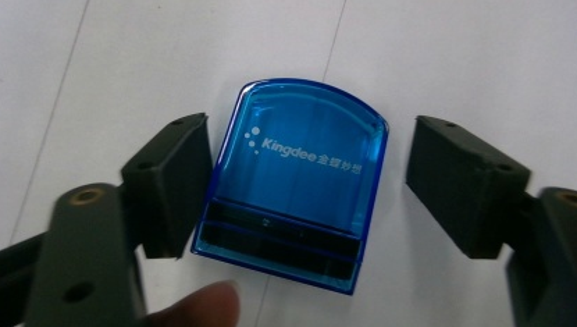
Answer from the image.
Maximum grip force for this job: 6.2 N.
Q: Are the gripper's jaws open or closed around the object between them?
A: The jaws are open, with a gap on each side of the object.
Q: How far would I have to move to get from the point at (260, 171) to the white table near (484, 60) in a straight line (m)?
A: 0.095
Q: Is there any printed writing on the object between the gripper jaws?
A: Yes, there is printed writing on it.
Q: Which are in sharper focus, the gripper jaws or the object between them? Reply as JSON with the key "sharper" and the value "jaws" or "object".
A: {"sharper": "object"}
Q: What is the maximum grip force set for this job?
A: 6.2 N
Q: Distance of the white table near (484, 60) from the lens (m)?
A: 0.113
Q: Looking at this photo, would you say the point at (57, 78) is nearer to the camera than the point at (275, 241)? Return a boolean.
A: false
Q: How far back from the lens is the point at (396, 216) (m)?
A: 0.110
